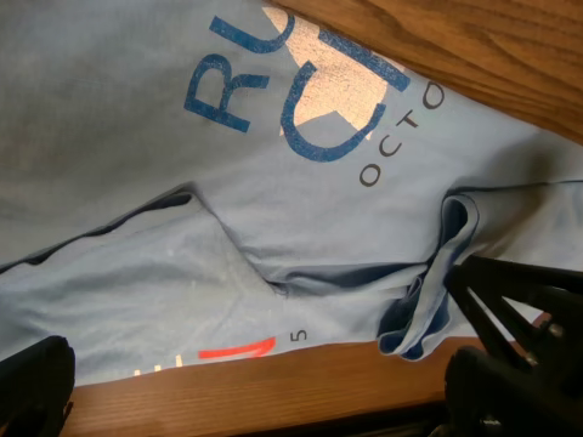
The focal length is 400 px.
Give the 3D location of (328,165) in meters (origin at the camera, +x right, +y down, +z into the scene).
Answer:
(0.020, -0.029, 0.220)

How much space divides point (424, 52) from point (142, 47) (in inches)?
5.35

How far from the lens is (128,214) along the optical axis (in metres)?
0.19

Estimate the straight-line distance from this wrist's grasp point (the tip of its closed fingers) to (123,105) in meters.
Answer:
0.12

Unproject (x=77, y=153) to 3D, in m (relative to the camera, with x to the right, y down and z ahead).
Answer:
(-0.094, -0.029, 0.167)

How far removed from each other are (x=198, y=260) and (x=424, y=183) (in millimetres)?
148

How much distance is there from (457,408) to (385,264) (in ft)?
0.63

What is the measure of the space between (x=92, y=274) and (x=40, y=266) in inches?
1.02

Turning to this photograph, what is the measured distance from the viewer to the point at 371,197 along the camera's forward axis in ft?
0.81

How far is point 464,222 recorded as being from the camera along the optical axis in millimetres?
277

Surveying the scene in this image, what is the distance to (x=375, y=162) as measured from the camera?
0.759ft

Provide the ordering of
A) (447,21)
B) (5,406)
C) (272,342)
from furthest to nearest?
(272,342), (447,21), (5,406)

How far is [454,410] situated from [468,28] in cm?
18.3

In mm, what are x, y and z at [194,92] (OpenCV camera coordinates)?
(-43, -55, 171)

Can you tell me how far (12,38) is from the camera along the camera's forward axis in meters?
0.14

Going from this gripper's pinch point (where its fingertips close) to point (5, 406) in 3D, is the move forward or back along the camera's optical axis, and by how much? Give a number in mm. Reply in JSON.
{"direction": "back", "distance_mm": 28}

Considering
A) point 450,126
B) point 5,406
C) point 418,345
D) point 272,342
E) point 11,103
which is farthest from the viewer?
point 418,345

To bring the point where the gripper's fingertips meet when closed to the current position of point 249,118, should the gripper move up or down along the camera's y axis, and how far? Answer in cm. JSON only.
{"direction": "up", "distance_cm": 8.2}

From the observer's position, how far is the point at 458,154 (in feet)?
0.83

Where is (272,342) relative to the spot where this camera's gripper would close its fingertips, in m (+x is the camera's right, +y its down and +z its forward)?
(-0.007, 0.061, 0.204)

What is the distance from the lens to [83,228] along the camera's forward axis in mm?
188

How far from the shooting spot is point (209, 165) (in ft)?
0.64

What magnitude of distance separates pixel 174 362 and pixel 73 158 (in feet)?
0.55

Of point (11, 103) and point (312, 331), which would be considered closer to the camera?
point (11, 103)

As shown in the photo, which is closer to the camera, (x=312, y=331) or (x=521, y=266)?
(x=521, y=266)

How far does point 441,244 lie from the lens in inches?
11.16
